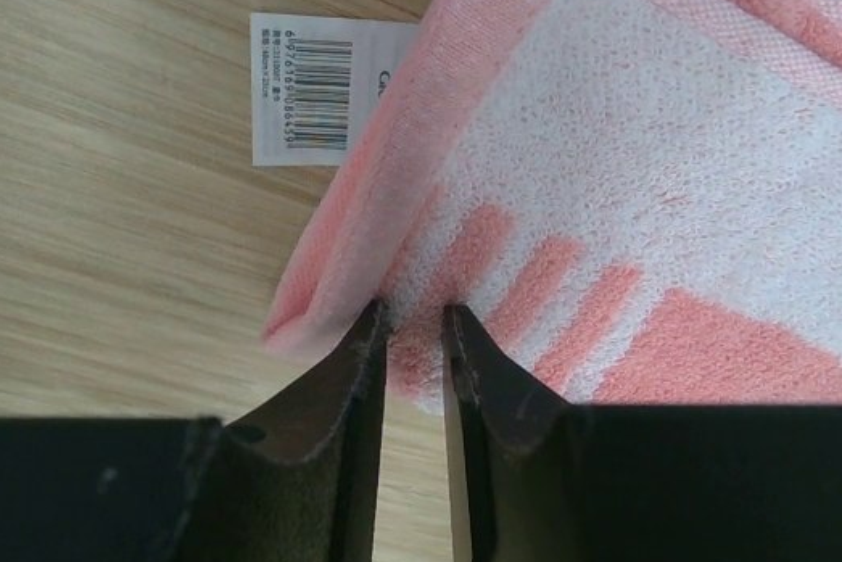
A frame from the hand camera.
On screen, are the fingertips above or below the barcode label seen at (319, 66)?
below

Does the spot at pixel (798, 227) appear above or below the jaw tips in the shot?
above

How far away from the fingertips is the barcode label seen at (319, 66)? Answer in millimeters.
61mm

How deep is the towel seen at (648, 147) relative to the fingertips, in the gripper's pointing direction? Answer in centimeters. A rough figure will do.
2cm

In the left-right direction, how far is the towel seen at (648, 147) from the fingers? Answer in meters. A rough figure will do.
right by 0.05m

